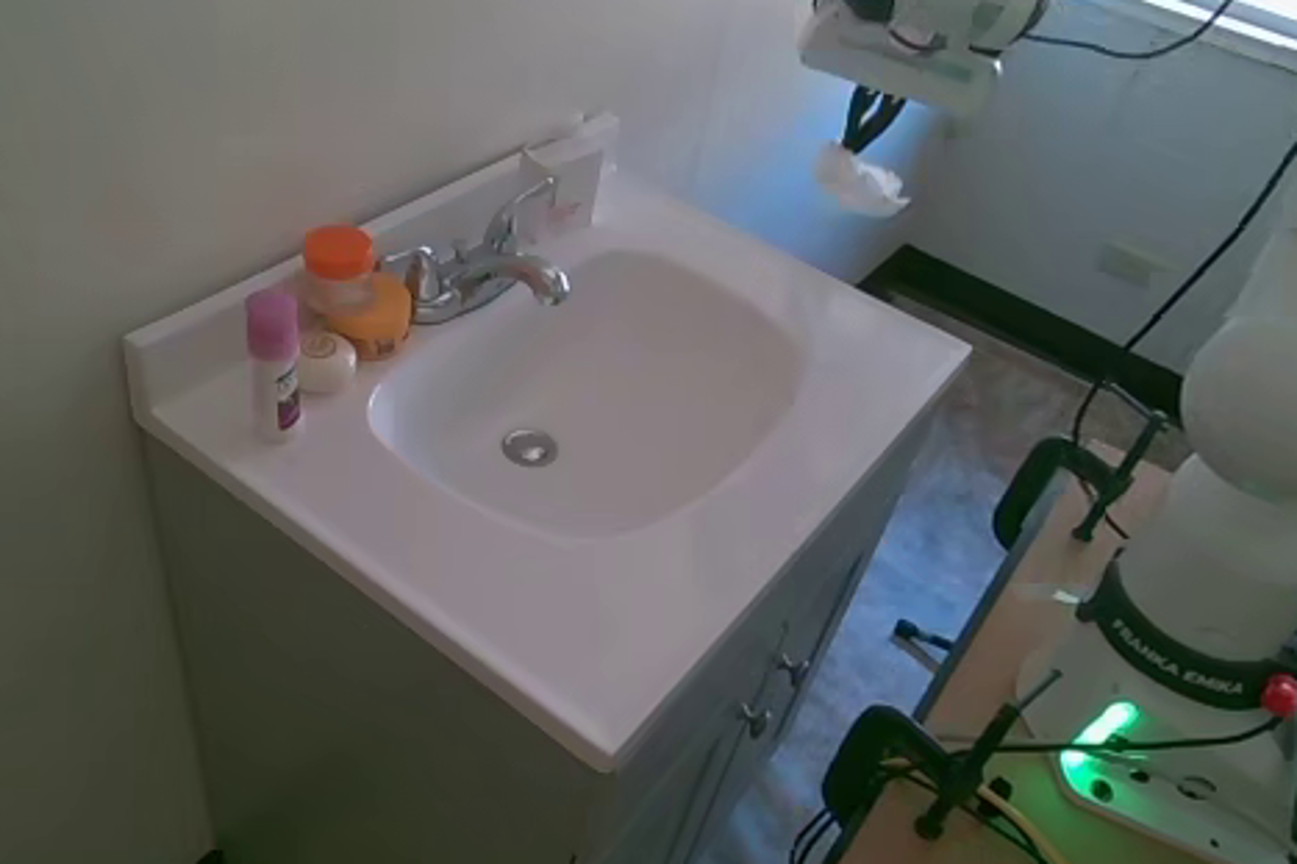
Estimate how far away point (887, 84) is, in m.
1.107
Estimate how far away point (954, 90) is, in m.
1.097
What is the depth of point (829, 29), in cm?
107.1
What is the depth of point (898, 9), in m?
0.903
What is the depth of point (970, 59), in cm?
105.7
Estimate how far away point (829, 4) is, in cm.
105.5
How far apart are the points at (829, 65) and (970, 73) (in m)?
0.137
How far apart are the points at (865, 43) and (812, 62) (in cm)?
5.4
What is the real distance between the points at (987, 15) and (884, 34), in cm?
17.0
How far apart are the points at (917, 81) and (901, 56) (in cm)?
3.3
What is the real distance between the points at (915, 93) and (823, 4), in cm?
13.3
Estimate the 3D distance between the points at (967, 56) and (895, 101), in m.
0.090
